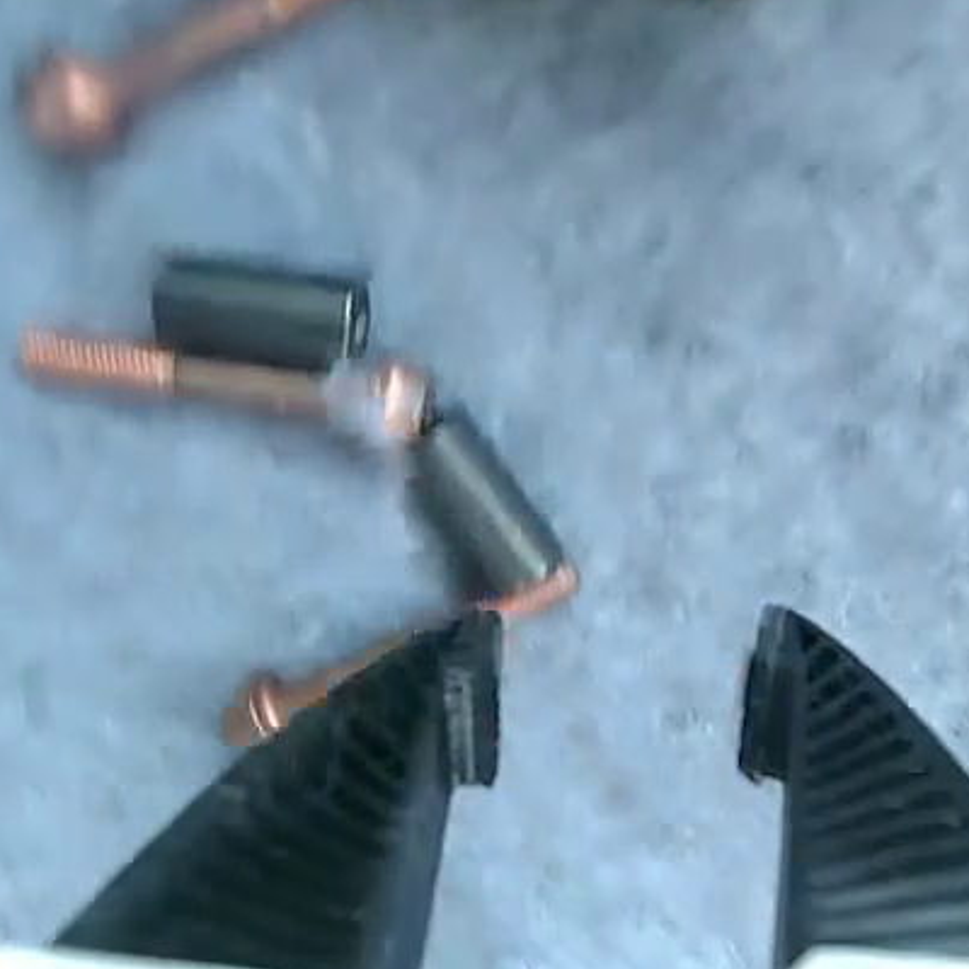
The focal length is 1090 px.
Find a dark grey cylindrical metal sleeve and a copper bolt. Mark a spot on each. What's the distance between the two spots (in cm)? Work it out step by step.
Dark grey cylindrical metal sleeve: pixel (216, 308), depth ≈ 18.5 cm
Copper bolt: pixel (83, 102), depth ≈ 17.4 cm
Gap in the image plane ≈ 3.6 cm
Depth gap = 18.5 − 17.4 = 1.1 cm
Distance = √(gap in the image plane² + depth gap²) = √(3.6² + 1.1²) = 3.8 cm
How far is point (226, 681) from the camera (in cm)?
22.0
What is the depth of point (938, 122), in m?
0.190
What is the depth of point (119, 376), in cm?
19.4
